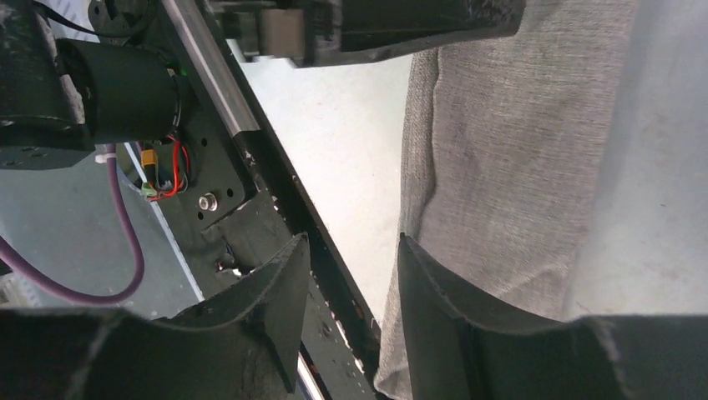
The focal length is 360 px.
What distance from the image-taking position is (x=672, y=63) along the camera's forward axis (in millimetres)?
134

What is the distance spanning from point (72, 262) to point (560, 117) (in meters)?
0.509

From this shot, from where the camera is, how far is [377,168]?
0.203 metres

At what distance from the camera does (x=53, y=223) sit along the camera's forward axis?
1.380 ft

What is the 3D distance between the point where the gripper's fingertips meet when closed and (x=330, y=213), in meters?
0.078

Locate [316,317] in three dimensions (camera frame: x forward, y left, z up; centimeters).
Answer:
(24.9, 2.8, -8.2)

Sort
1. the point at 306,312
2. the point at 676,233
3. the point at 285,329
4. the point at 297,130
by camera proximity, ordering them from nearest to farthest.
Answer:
the point at 285,329 → the point at 676,233 → the point at 297,130 → the point at 306,312

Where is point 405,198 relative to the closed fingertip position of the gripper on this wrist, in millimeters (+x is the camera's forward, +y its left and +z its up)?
(35, -26, 18)

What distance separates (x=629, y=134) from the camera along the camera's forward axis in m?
0.145

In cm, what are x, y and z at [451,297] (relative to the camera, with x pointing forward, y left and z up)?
(8.4, -2.2, -2.3)

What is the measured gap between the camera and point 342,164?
214 mm

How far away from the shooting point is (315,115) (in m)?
0.216

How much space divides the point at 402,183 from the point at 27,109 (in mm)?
176

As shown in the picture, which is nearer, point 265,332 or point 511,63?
point 265,332

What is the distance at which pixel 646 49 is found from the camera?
5.39 inches

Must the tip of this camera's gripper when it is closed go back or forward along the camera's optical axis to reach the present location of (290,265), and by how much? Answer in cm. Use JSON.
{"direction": "back", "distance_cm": 4.2}

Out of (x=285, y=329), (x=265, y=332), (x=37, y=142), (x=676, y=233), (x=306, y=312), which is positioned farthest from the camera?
(x=306, y=312)

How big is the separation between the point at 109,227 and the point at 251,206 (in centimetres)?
20.3

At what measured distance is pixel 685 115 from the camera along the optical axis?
0.136m

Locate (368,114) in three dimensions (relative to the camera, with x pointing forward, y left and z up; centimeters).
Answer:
(19.9, -0.6, 4.7)

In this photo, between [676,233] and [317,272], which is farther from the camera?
[317,272]

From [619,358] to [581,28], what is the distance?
0.491ft

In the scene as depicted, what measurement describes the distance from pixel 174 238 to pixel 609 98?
31.2 cm

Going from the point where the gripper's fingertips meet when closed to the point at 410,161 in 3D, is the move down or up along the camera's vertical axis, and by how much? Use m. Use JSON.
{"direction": "up", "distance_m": 0.036}

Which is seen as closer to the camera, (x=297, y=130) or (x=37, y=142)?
(x=37, y=142)

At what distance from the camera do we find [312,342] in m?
0.256

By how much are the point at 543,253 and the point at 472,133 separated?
64 mm
